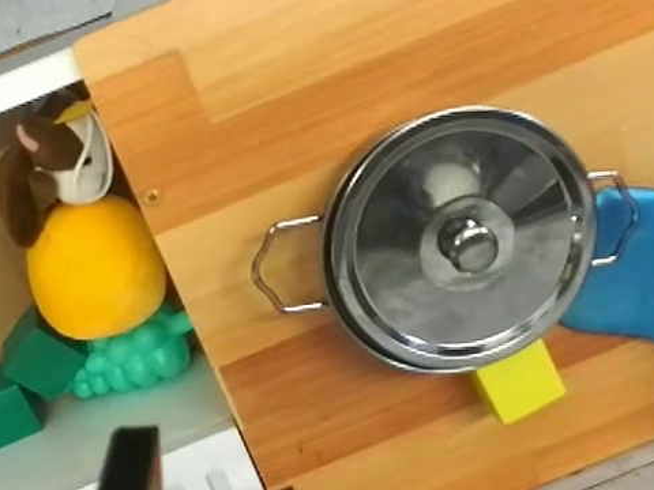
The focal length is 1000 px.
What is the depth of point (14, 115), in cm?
43.8
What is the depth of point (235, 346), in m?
0.400
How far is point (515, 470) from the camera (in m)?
0.438
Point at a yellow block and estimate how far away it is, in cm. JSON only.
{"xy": [519, 384], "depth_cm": 41.2}
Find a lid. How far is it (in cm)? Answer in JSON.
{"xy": [459, 238], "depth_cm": 37.3}
